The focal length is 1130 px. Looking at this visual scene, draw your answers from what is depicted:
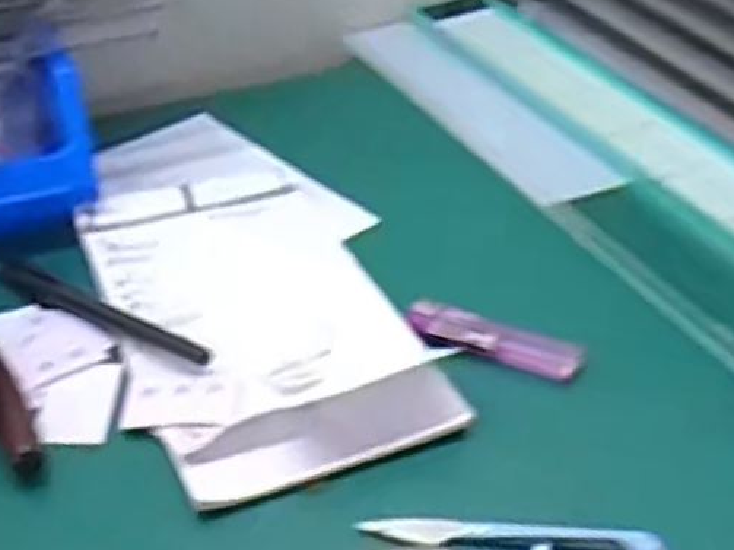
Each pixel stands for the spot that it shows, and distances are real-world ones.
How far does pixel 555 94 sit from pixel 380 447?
30.4cm

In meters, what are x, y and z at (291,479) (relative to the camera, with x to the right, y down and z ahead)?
(-0.029, 0.077, 0.427)

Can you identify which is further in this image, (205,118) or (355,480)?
(205,118)

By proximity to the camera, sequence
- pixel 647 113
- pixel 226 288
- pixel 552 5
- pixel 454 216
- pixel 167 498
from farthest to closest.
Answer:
pixel 552 5
pixel 647 113
pixel 454 216
pixel 226 288
pixel 167 498

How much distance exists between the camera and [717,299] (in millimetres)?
507

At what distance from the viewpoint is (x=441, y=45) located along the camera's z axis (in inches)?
29.07

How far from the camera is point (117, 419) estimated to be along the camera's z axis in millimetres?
455

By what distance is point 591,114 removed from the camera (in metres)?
0.65

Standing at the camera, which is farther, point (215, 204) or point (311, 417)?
point (215, 204)

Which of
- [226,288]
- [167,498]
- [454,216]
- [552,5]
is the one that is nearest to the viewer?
[167,498]

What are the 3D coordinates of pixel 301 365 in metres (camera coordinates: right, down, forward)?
(-0.028, 0.038, 0.476)

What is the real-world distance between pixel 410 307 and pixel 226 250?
0.326 ft

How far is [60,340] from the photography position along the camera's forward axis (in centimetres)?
49.7

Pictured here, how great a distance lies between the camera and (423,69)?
0.72 m

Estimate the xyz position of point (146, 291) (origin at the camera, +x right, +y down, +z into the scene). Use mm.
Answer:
(-102, 7, 520)

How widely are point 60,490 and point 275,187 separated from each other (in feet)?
0.69

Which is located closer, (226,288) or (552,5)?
(226,288)

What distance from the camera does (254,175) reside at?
59.7cm

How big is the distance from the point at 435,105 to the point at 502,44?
0.09m

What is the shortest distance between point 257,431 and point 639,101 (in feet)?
1.09

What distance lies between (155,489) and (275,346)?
0.273ft

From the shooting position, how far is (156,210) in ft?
1.87

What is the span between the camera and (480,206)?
0.58m
